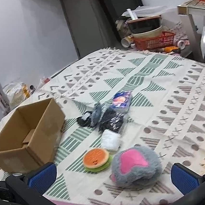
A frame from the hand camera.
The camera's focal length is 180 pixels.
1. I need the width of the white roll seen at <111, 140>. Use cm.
Around 4.7 cm, I'd say.
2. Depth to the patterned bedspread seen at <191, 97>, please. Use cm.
48.6 cm or so.
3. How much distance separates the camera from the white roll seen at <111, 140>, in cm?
About 39.9 cm.
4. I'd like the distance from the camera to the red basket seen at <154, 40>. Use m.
Maybe 0.753 m.
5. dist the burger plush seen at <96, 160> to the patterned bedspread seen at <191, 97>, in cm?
Around 32.7 cm, point to point.
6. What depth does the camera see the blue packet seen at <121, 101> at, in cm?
I'd estimate 49.0 cm.
